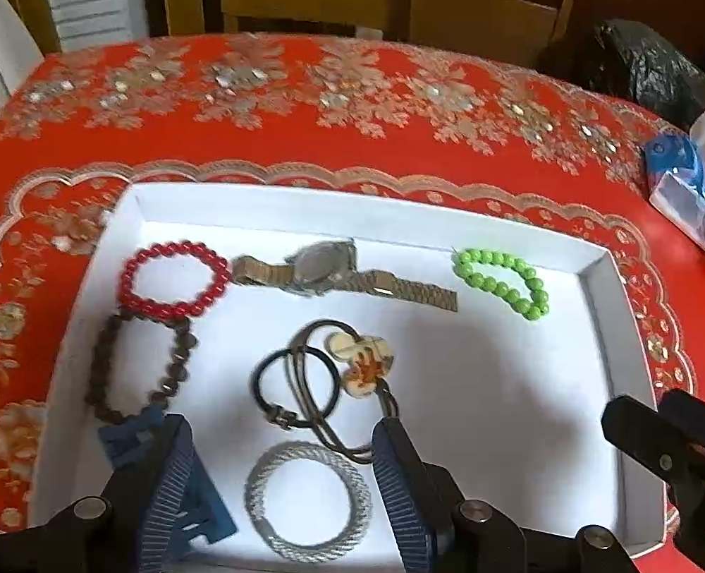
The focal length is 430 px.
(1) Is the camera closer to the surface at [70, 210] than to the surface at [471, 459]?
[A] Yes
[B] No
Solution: B
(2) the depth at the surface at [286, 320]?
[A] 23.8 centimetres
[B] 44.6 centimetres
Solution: A
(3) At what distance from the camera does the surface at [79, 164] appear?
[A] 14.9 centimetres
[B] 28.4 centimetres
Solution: B
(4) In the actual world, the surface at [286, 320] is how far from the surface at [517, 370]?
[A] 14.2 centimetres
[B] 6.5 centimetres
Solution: A
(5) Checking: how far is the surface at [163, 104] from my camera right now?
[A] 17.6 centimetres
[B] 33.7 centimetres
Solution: B
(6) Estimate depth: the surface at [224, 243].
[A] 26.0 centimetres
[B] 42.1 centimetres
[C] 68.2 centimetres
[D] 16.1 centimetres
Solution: A
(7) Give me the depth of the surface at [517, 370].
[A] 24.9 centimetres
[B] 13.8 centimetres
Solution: A
